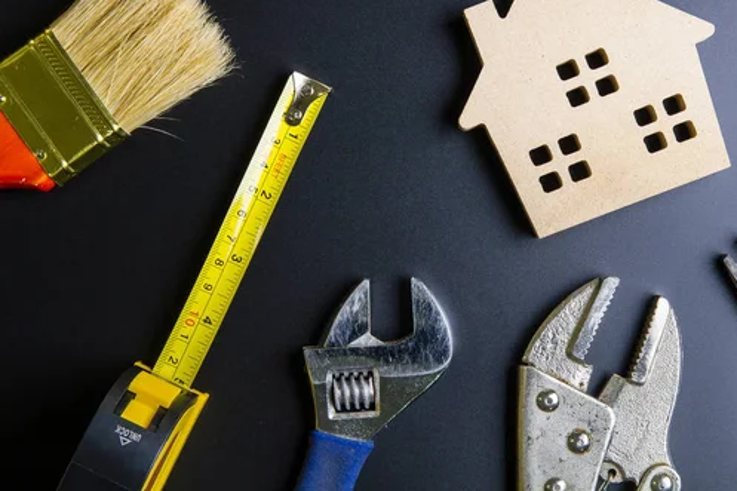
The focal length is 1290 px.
**Question:** What is the distance between the camera and the paint brush bristle in m? Digits only.
**Answer:** 0.470

**Question:** Could you tell me the width of the yellow measuring tape at (242, 232) in m? Digits only.
**Answer:** 0.014

**Question:** How long is the wrench jaw at (375, 365), measured along its longest visible side in m? Digits only.
**Answer:** 0.062

